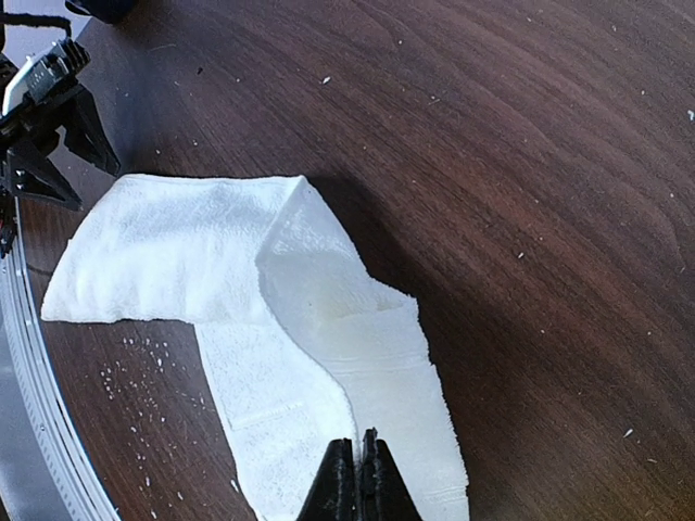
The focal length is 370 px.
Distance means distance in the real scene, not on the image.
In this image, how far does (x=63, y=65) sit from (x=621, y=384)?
14.44 inches

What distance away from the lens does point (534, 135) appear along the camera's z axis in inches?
6.60

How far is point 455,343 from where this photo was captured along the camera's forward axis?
0.17 meters

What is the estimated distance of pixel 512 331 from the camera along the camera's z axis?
0.528 feet

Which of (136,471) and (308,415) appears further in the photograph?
(136,471)

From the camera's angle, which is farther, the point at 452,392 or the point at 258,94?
the point at 258,94

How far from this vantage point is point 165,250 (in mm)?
214

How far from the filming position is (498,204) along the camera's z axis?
0.17 meters

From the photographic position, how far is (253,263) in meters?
0.18

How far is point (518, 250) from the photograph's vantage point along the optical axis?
0.540 ft

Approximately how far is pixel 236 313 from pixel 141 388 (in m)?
0.13

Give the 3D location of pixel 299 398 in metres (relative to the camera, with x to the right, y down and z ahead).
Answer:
(-0.030, 0.077, 0.192)

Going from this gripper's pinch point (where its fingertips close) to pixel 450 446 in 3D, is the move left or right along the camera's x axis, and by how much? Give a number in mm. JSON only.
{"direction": "right", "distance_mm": 45}

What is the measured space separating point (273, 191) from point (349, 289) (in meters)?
0.08

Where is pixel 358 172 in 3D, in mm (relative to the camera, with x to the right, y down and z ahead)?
(3, -48, 201)

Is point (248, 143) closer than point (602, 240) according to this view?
No

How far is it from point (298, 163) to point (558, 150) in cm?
14.8

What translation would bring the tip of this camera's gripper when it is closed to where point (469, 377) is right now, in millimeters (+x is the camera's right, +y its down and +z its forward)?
(54, 3, 73)

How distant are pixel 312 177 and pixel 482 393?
5.91 inches

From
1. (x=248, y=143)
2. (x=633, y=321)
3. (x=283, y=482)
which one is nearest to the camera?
(x=633, y=321)

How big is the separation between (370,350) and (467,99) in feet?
0.47

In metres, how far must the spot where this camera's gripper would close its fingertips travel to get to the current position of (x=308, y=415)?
0.10

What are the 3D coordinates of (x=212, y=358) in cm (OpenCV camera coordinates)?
(-9.0, 6.4, 21.9)

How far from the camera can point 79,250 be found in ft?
0.82

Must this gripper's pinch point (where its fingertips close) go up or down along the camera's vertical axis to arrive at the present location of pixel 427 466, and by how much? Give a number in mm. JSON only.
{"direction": "down", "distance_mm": 41}

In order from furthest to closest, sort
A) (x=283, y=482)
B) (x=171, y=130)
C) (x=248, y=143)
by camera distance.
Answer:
(x=171, y=130)
(x=248, y=143)
(x=283, y=482)

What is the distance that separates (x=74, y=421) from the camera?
285 mm
